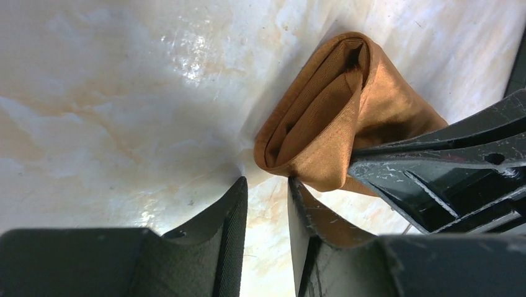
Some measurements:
The approach-axis offset between the TCP and the cloth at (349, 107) is 0.5 inches.
Aligning the TCP with the cloth requires a shift to the right.
